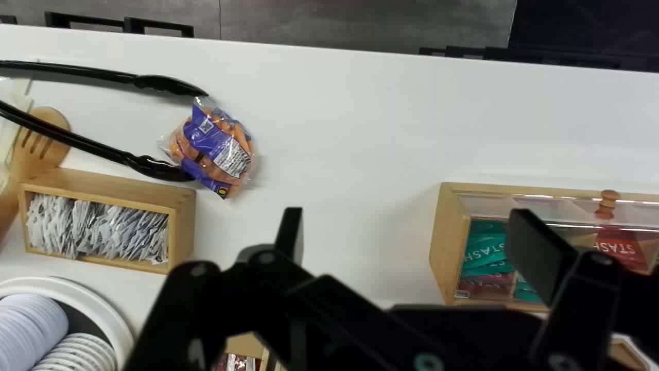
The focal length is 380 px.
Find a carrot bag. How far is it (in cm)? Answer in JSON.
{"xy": [209, 145], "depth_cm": 43.6}
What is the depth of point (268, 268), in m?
0.110
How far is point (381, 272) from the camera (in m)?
0.524
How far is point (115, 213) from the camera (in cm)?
44.4
